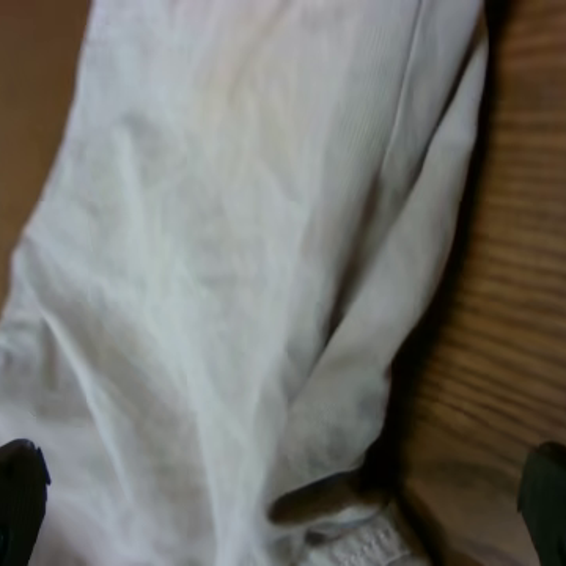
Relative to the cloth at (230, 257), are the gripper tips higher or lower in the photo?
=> lower
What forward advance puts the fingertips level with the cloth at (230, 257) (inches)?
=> roughly 4.6 in
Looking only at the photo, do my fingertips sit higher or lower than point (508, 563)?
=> higher
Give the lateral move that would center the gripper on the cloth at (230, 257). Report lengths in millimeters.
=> 22 mm left
